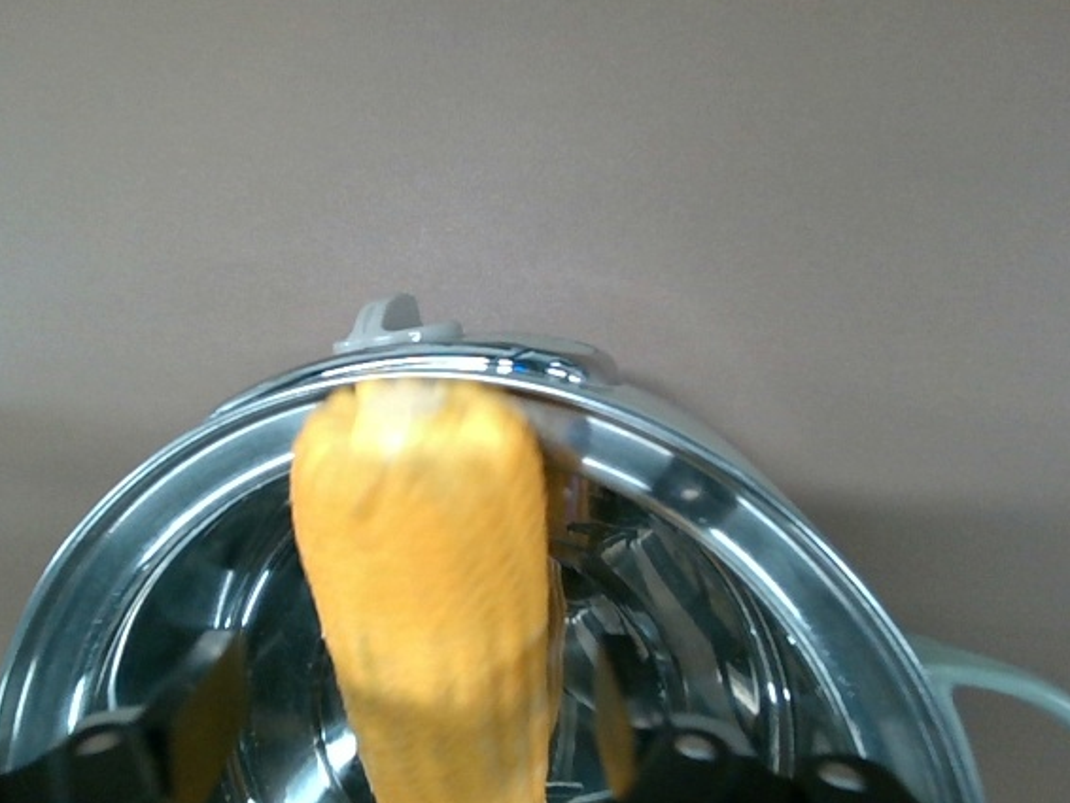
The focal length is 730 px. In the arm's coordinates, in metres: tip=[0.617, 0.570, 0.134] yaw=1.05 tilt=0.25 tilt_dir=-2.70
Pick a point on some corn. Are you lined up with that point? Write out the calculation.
Corn: pixel (422, 601)
Where the gripper would land: (425, 662)
Gap right in the picture ≈ 0.004 m
Gap up in the picture ≈ 0.019 m
Picture right, in the arm's axes = (cos(yaw), sin(yaw)) = (cos(1.05), sin(1.05)) = (0.498, 0.867)
Picture up, in the arm's axes = (-sin(yaw), cos(yaw)) = (-0.867, 0.498)
Move = gap right × picture right + gap up × picture up = 0.004 × (0.498, 0.867) + 0.019 × (-0.867, 0.498) = (-0.014, 0.013) m
New position = tip + move = (0.617, 0.570) + (-0.014, 0.013) = (0.603, 0.583) m
Distance to move = √((-0.014)² + 0.013²) = 0.019 m
Lined up (within 0.02 m)? 0.019 < 0.02, so yes
